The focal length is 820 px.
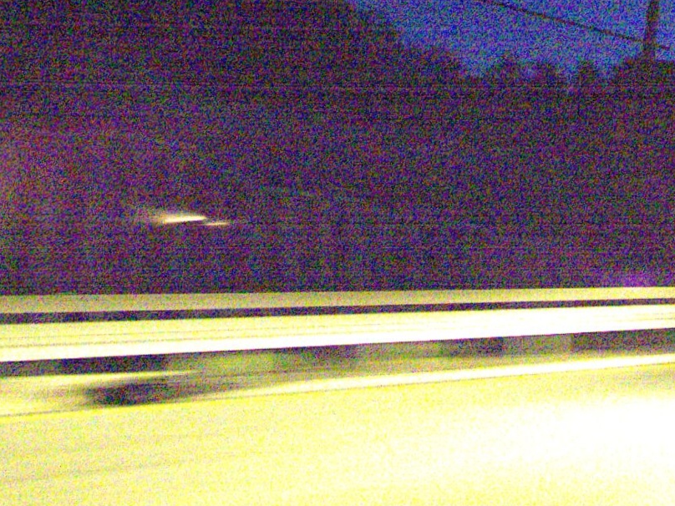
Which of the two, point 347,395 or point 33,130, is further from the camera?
point 33,130

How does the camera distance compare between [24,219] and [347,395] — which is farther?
[24,219]

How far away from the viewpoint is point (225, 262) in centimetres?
5421

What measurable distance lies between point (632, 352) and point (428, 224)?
5081cm

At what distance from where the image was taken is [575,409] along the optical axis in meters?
7.41

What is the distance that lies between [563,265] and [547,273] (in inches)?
80.6

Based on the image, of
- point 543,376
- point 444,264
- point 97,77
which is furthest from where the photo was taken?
point 97,77

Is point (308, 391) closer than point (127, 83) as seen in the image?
Yes

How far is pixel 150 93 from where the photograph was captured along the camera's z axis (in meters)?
67.7

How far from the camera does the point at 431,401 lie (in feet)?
25.8

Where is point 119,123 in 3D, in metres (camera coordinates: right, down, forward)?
(-15.40, -8.91, 61.79)

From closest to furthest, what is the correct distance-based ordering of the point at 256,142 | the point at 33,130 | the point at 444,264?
1. the point at 33,130
2. the point at 444,264
3. the point at 256,142

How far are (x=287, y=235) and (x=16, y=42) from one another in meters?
26.9

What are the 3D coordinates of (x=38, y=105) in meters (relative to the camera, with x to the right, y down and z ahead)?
(-19.71, -9.50, 58.45)

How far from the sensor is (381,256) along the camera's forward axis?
59.4 meters

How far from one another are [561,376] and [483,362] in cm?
93

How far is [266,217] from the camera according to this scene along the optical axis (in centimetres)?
5589

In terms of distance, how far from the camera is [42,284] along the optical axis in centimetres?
4923

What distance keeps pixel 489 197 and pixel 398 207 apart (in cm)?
2052

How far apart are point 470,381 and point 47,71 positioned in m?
60.3

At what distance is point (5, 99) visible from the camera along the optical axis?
57117 mm

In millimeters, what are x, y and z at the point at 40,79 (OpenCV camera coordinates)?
(-20825, -11889, 62061)

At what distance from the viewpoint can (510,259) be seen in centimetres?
6491
